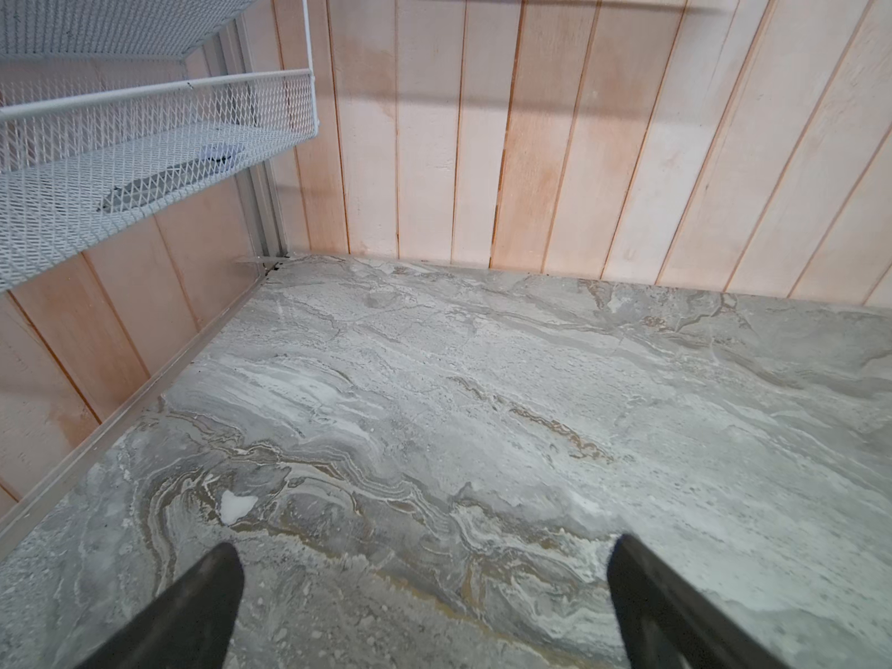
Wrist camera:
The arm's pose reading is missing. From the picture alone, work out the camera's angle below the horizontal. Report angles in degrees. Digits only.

36

